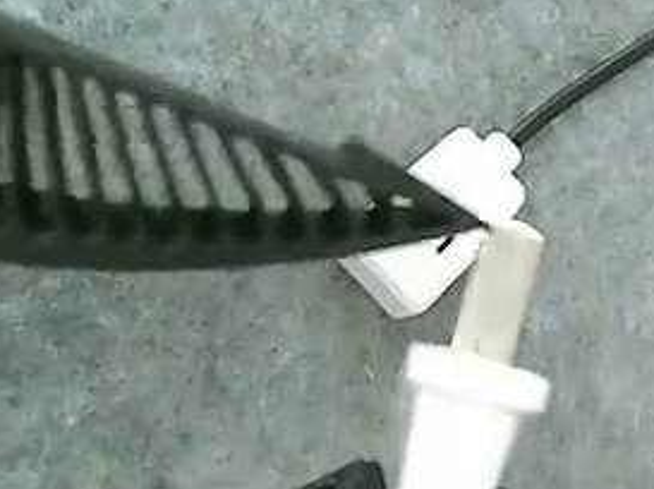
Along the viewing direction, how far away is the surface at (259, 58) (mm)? ~311 mm
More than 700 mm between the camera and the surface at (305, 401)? no
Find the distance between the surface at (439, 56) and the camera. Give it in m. ~0.318 m
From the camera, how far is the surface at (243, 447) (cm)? ~29.9 cm
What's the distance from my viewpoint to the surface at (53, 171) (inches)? ~4.1 in
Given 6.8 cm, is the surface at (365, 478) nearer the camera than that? no
